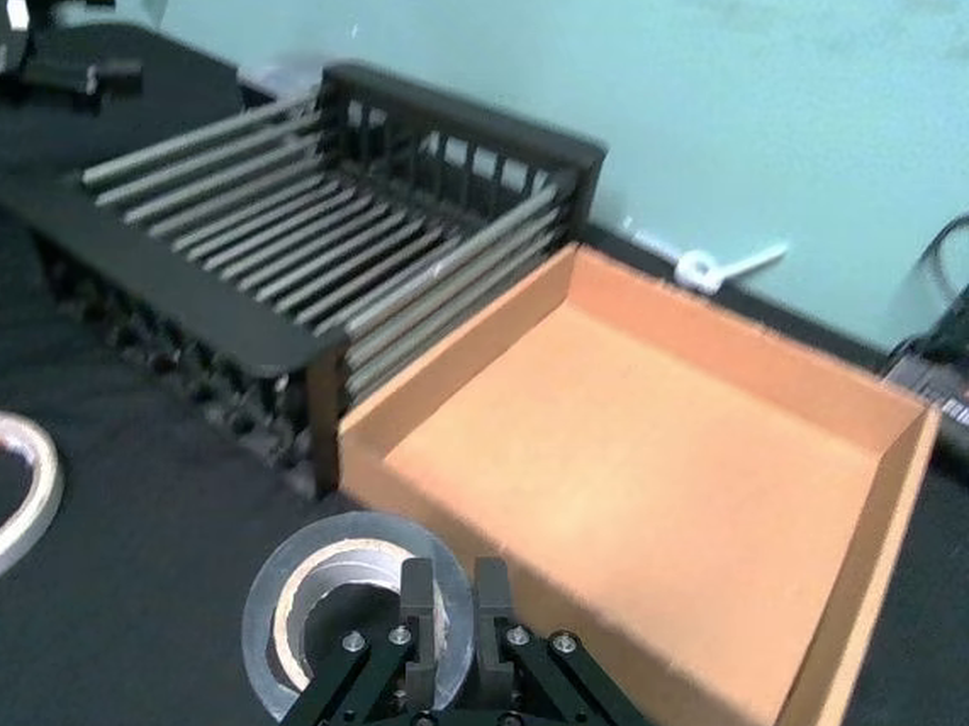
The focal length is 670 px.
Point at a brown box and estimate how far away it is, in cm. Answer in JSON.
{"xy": [691, 487], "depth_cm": 31.9}
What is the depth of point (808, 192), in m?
0.391
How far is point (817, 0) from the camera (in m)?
0.344
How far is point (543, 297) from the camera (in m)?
0.394
